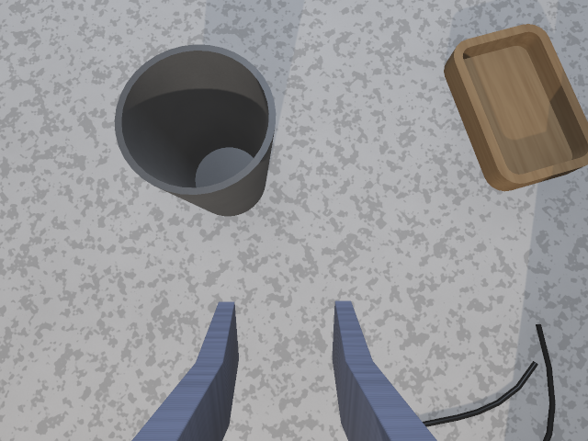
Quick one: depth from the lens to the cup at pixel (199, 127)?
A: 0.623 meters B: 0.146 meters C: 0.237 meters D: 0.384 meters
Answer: C: 0.237 meters
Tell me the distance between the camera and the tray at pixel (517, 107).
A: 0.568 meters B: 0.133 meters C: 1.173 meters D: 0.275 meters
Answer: D: 0.275 meters
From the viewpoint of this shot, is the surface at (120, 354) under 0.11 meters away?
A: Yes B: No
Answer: B: No
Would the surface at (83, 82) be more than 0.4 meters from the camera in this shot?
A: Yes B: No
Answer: B: No
